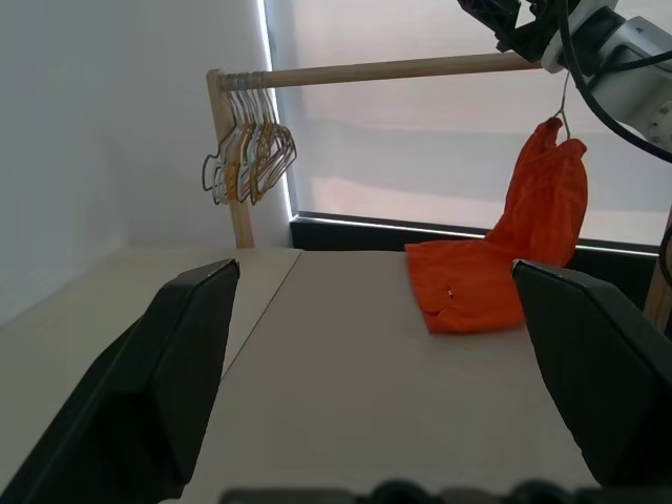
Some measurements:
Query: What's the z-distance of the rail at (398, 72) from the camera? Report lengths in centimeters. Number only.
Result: 69.9
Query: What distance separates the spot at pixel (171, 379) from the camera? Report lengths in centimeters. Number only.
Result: 6.5
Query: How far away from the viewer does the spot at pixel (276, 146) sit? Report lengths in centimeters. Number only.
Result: 86.6
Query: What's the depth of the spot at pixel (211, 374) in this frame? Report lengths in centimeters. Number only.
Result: 8.5
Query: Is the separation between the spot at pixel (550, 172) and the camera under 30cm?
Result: no
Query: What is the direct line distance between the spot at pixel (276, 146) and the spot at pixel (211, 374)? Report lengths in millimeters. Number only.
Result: 825
